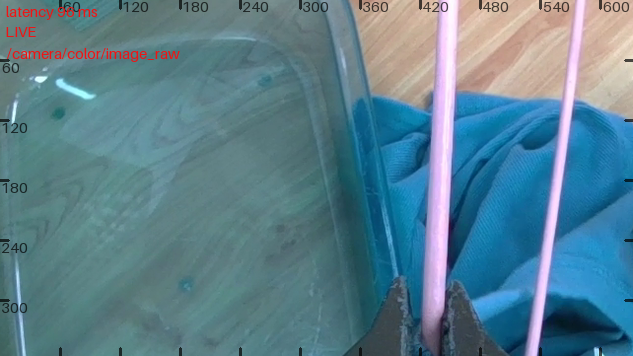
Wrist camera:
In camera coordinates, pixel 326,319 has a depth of 15.2in.
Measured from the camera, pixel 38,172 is 16.8in away.
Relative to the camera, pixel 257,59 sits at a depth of 16.7in.
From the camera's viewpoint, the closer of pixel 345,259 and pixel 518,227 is pixel 518,227.
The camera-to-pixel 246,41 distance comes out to 16.8in.
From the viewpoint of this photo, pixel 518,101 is 15.1in away.
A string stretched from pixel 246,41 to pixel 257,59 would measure 0.6in.
